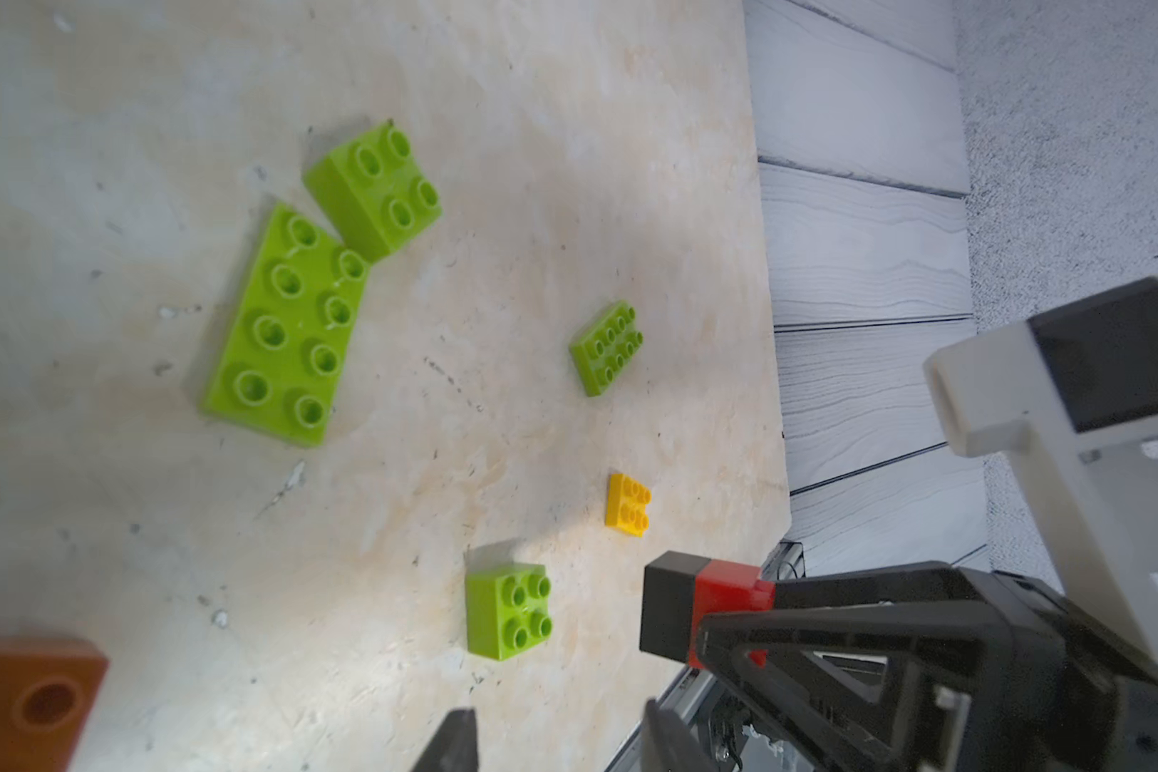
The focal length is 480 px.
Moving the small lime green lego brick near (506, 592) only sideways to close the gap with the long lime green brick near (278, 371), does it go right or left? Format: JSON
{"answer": "left"}
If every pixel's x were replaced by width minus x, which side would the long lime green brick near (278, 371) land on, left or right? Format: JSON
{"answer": "right"}
